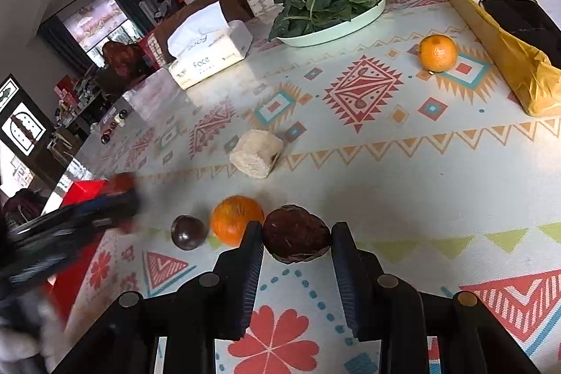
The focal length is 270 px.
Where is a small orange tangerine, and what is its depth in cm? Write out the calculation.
Pixel: (235, 219)
Edge pixels: (215, 237), (255, 199)
Span in pixels = sqrt((255 - 215)**2 + (237 - 199)**2) = 55 px
Real span ~ 3.5 cm
Distance = focal length * real span / span in pixels = 270 * 3.5 / 55 = 17.2 cm
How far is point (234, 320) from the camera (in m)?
0.07
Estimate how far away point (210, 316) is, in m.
0.07
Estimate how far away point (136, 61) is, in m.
3.21
